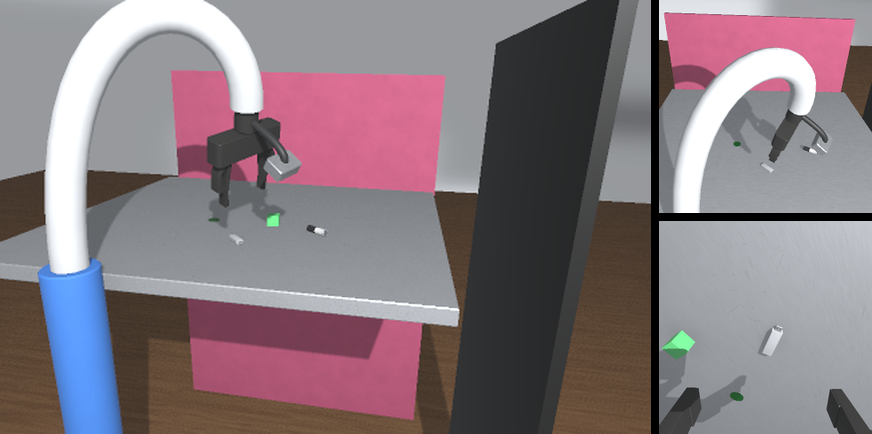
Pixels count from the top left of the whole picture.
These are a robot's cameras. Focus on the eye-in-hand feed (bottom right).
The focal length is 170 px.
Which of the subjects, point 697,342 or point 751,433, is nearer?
point 697,342

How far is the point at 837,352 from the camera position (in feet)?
0.702

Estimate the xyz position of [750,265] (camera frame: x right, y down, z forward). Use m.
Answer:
(-0.015, -0.060, 0.170)

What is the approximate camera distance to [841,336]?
0.652ft

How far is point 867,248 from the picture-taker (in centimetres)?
14.3

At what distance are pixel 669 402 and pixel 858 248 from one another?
450 millimetres

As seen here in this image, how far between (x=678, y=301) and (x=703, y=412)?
284 mm

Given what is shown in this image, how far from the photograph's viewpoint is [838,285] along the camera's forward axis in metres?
0.165

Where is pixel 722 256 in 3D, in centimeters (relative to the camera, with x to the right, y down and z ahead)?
(-4.2, -6.9, 17.0)

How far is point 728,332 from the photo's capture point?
0.228m

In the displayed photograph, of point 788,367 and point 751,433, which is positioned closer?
point 788,367

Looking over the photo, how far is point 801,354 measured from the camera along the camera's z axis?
0.747 ft

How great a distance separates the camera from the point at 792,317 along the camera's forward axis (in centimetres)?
19.6

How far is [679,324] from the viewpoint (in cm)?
23.6

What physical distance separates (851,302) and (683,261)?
17.6cm

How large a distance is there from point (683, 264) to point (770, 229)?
0.098 m
